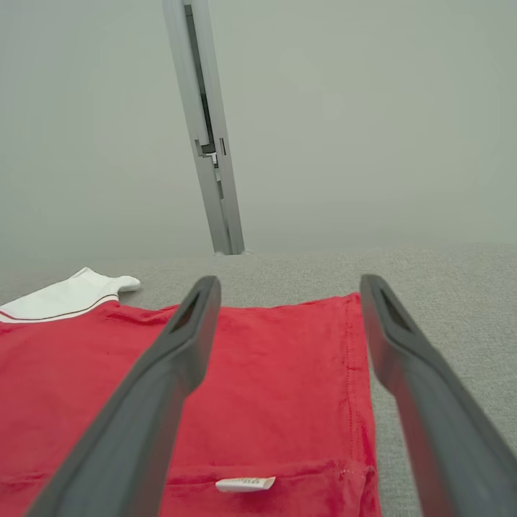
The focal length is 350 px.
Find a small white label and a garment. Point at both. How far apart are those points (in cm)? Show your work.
Small white label: at (240, 483), depth: about 19.0 cm
Garment: at (278, 411), depth: about 26.0 cm
Offset in the image plane: about 2.3 cm
Depth offset = 26.0 - 19.0 = 7.0 cm
Distance = sqrt(offset in the image plane^2 + depth offset^2) = sqrt(2.3^2 + 7.0^2) = 7.4 cm
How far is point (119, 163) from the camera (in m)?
0.787
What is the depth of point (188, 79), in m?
0.699
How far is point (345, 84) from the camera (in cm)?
67.4
